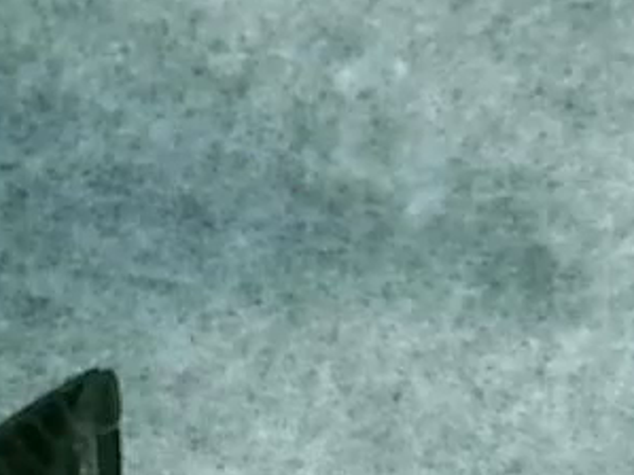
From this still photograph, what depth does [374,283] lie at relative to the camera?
0.459ft

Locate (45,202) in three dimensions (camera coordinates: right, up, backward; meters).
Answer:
(-0.038, 0.005, -0.130)

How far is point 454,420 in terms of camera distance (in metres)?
0.146

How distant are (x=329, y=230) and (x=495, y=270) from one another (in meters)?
0.025

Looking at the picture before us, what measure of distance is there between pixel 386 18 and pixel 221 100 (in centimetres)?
2.6

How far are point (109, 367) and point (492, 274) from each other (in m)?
0.057

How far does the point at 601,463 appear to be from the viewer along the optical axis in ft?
0.494

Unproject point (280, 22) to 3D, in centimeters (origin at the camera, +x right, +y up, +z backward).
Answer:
(-0.5, 3.0, -13.1)

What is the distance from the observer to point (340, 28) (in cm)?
13.3

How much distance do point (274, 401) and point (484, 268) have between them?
1.42 inches

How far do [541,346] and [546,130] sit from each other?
32mm

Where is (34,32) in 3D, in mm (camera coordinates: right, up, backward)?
(-38, 28, -126)

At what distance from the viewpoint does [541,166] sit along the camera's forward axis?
141 millimetres

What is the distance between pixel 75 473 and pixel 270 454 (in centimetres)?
4.3

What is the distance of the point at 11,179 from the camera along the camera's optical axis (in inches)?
5.07

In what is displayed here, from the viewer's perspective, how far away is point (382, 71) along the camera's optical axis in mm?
135

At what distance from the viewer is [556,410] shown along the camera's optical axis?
0.486 ft

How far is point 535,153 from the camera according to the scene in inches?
5.53
